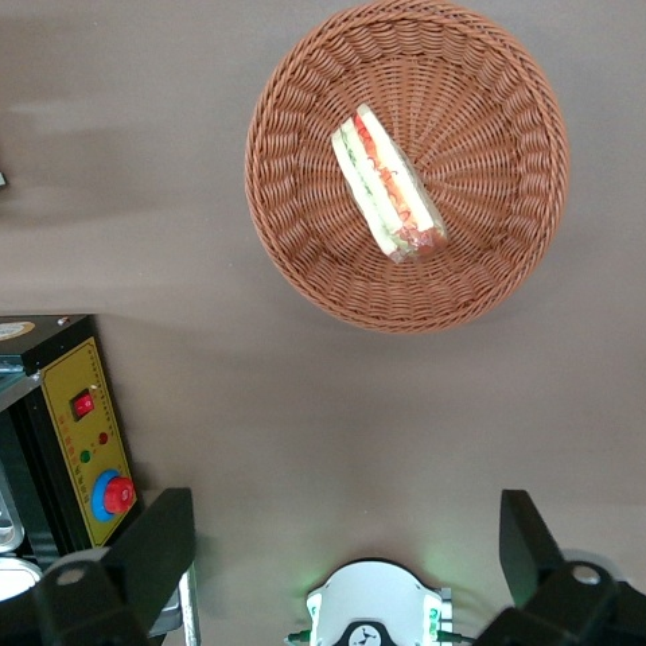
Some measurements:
Input: How far would my fingertips travel in a straight line to get to the sandwich (inches)? Just the number.
Output: 12.8
Input: How far would my fingertips travel in a straight line to get to the basket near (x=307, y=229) (inches)? Just the number.
Output: 16.1
